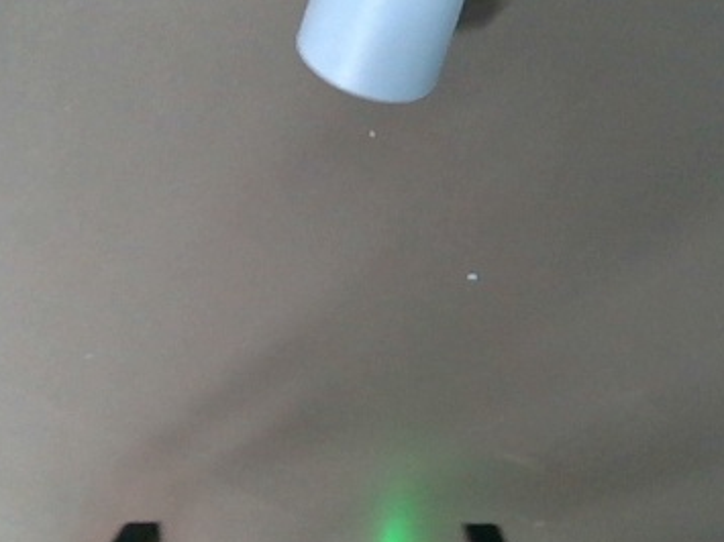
Which is more close to camera, point (671, 53) or point (610, 206)?

Point (671, 53)

camera to point (339, 445) distance pls

About 0.82 metres

I wonder if point (139, 457) is further away from the camera than point (156, 251). Reply YES or NO.

YES

What depth would a depth sensor at the camera report for point (237, 68)?

About 0.49 metres

depth from camera for point (362, 416)

About 0.77 metres

